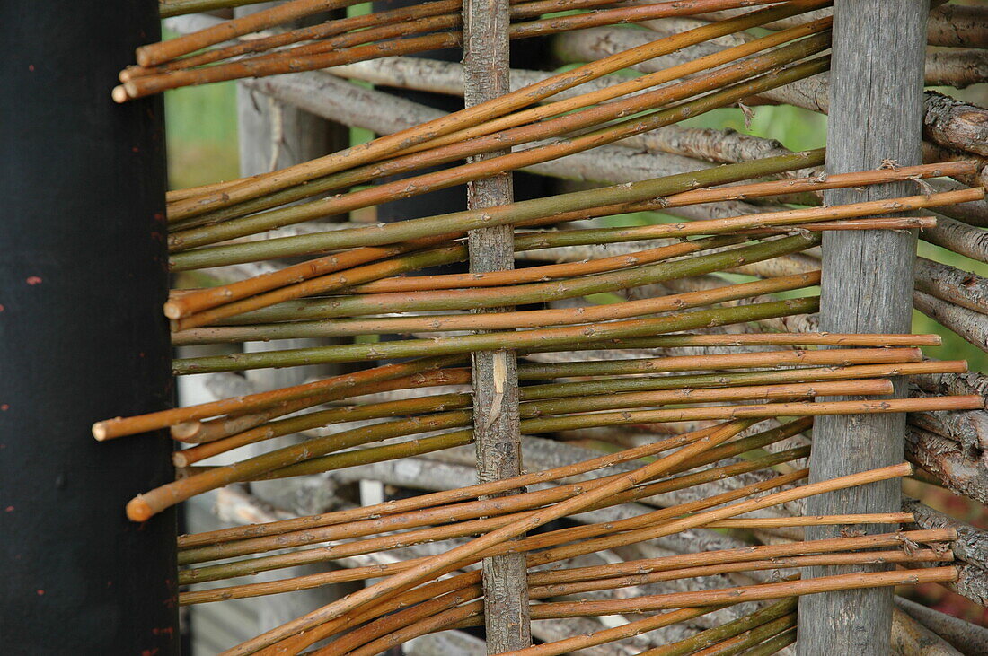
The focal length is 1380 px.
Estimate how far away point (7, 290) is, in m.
0.954
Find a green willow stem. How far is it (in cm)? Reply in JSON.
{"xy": [560, 427], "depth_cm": 117.9}
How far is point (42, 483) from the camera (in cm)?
96.1
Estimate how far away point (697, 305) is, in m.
1.161
